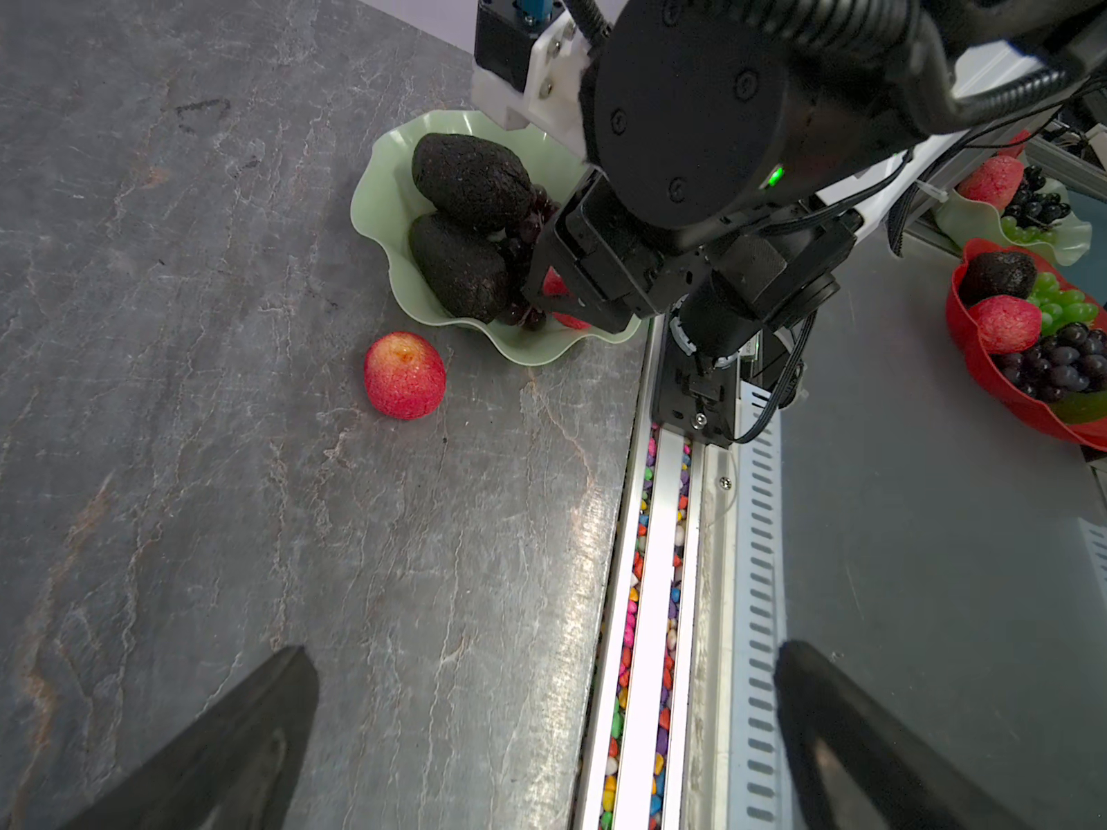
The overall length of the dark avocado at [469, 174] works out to 85 millimetres.
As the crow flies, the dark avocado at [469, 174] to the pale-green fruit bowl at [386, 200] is 66 millimetres.
